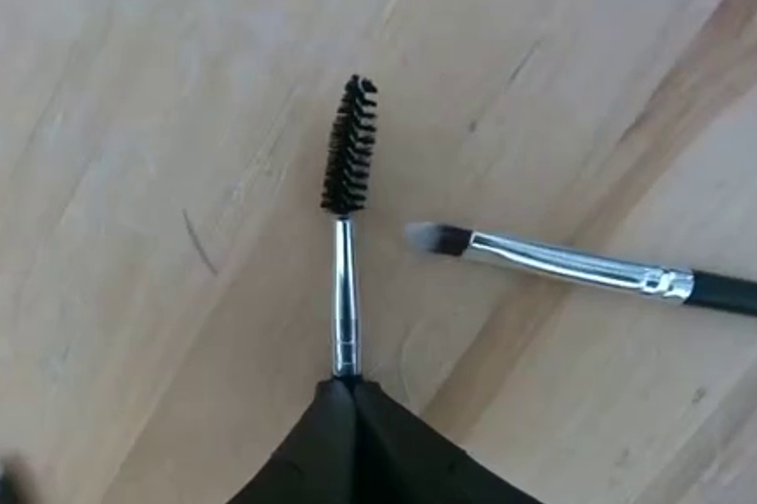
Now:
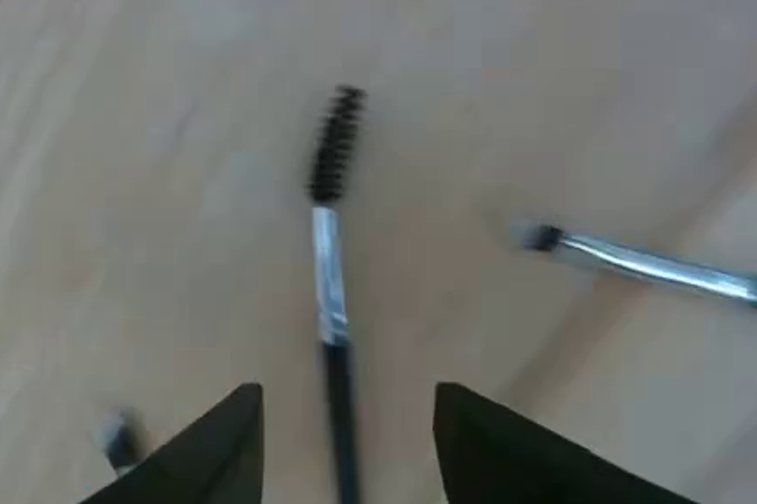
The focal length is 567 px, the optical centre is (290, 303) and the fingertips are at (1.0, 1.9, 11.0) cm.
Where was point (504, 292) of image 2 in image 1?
[413, 301]
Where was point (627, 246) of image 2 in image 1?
[541, 244]
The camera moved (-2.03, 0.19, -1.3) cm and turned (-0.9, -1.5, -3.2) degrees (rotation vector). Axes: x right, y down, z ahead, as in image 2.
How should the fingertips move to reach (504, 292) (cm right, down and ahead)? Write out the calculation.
In image 1: (413, 301)
Lens distortion: small
With the camera's turn undone = (413, 301) rotated by (0.9, 1.5, 3.2) degrees = (429, 299)
Shift in x = 429 − 504 = -75 px
Pixels from centre = 429 − 290 = 139 px
Depth = (focal length × move right − pixels from centre × move ahead) / shift = (567 × (-2.03) − 139 × (-1.3)) / (-75) = (-1151.01 − (-180.7)) / (-75) = -970.31 / (-75) = 12.9 cm
Right of the camera = (x − centre x) × depth / focal length = (504 − 290) × 12.9 / 567 = 4.9 cm
Down from the camera = (y − centre y) × depth / focal length = (292 − 303) × 12.9 / 567 = -0.3 cm
From the fingertips = (right, down, depth) − fingertips = (4.9, -0.3, 12.9) − (1.0, 1.9, 11.0) = (3.9, -2.2, 1.9) cm
Would closing now pinch that exact spot? no
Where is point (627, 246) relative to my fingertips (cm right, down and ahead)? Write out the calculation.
In image 1: (541, 244)
Lens distortion: small
With the camera's turn undone = (541, 244) rotated by (0.9, 1.5, 3.2) degrees = (563, 249)
Shift in x = 563 − 627 = -64 px
Pixels from centre = 563 − 290 = 273 px
Depth = (focal length × move right − pixels from centre × move ahead) / shift = (567 × (-2.03) − 273 × (-1.3)) / (-64) = (-1151.01 − (-354.9)) / (-64) = -796.11 / (-64) = 12.4 cm
Right of the camera = (x − centre x) × depth / focal length = (627 − 290) × 12.4 / 567 = 7.4 cm
Down from the camera = (y − centre y) × depth / focal length = (246 − 303) × 12.4 / 567 = -1.2 cm
From the fingertips = (right, down, depth) − fingertips = (7.4, -1.2, 12.4) − (1.0, 1.9, 11.0) = (6.4, -3.1, 1.4) cm
Would closing now pinch that exact spot? no
